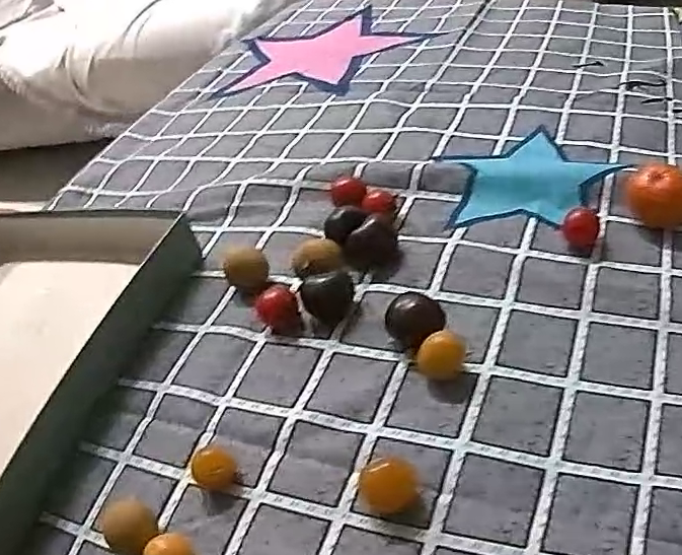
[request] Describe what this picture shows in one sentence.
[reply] Small round fruits in red, dark, brown and orange are scattered on a grey cloth with a white grid pattern, along with a pink star, a blue star and part of an open box.
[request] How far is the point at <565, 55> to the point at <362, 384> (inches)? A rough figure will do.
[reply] about 16 in
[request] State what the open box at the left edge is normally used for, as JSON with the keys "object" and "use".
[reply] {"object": "open box", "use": "holding or storing things"}
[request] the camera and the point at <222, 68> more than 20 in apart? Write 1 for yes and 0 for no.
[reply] 1
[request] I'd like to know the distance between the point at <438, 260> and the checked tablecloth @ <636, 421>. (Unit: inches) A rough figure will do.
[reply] about 6 in
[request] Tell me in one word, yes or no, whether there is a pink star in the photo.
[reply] Yes
